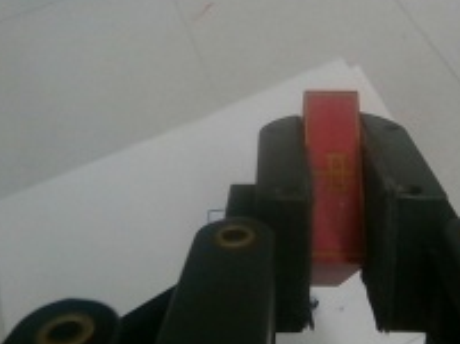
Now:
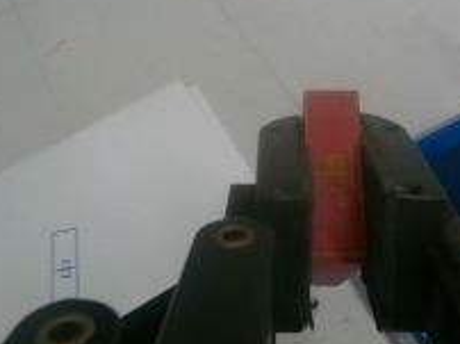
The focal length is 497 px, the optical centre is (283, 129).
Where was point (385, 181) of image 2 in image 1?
on the gripper
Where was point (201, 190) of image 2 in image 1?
hidden
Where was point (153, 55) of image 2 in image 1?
[309, 28]
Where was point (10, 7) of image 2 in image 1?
out of view
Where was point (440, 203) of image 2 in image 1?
on the gripper
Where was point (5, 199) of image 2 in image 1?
[157, 168]
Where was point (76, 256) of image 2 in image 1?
hidden
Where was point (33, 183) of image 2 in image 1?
[185, 154]
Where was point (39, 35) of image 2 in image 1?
out of view
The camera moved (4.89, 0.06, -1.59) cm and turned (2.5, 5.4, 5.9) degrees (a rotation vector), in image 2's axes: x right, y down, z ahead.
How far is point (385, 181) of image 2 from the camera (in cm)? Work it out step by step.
Match in image 1: it moves with the camera, so can't triangulate
Estimated depth ≈ 8.0 cm
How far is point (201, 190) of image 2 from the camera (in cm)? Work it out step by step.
Match in image 1: hidden, so can't triangulate
Estimated depth ≈ 19.7 cm
